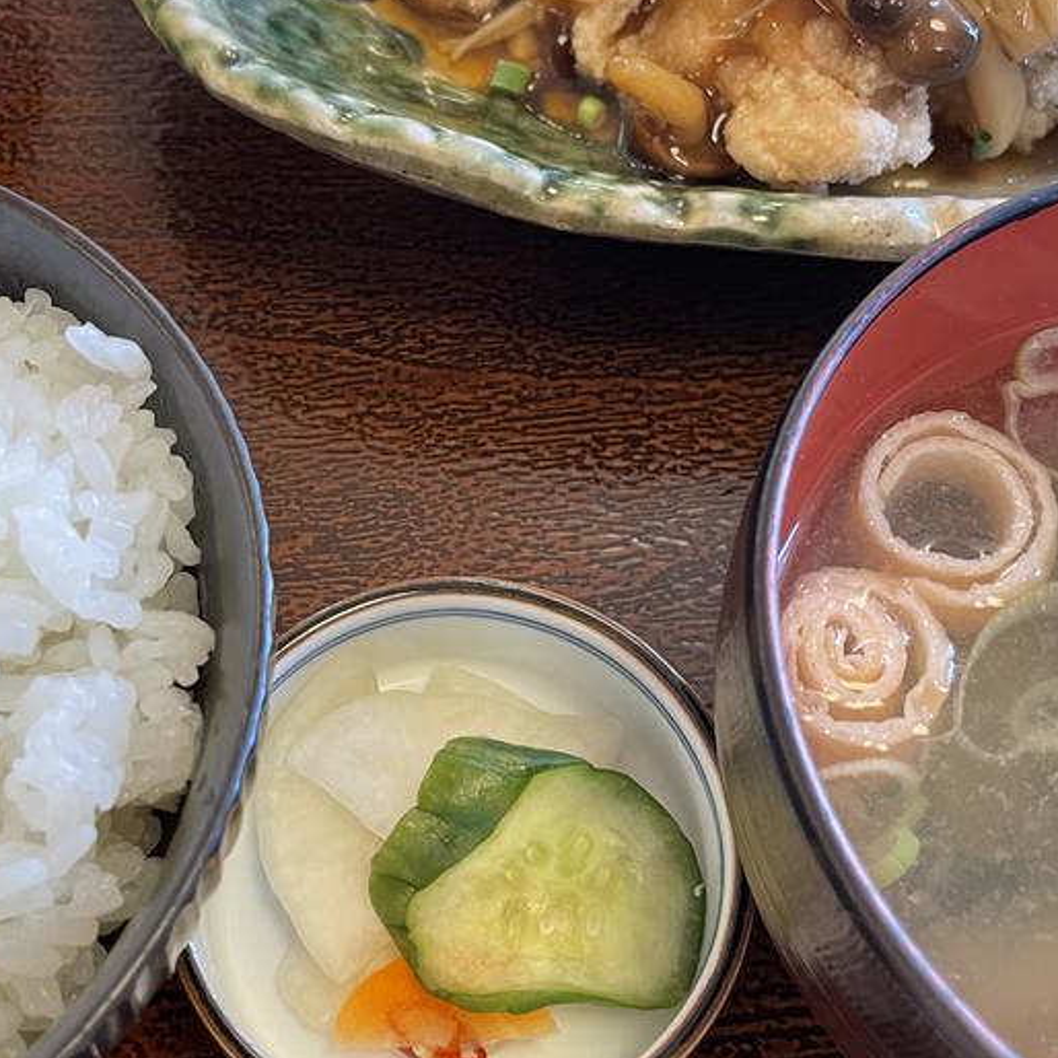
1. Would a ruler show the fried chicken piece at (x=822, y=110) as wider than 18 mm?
Yep
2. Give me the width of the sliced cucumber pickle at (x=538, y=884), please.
It's about 38 mm across.
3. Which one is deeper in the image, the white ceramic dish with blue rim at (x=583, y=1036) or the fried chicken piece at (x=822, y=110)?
The fried chicken piece, I'd say.
